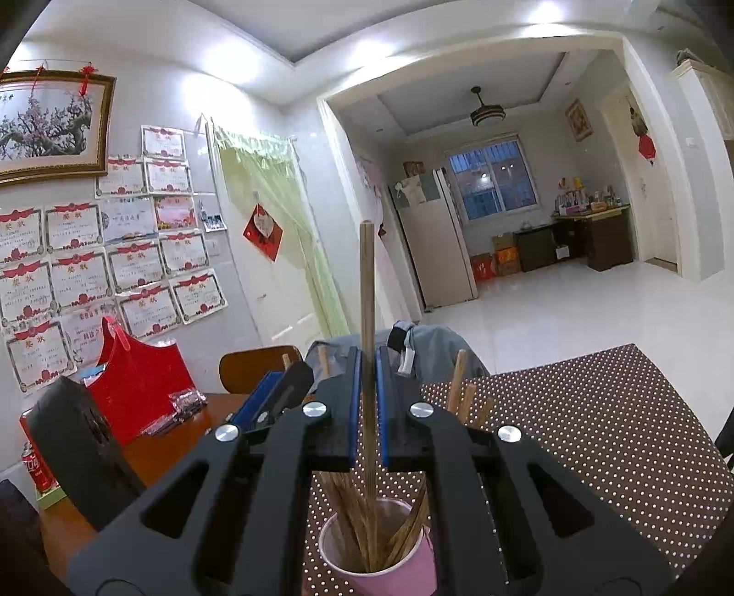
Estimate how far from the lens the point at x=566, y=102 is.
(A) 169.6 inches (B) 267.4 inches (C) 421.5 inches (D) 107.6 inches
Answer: (D)
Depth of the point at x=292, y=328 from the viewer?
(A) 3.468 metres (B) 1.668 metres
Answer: (B)
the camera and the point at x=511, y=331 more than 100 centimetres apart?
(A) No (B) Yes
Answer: (B)
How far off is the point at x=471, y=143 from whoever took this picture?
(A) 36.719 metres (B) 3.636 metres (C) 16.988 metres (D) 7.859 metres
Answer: (B)
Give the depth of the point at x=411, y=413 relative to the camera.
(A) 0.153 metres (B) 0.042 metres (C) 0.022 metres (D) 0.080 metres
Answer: (D)
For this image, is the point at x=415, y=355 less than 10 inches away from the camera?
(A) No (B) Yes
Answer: (A)
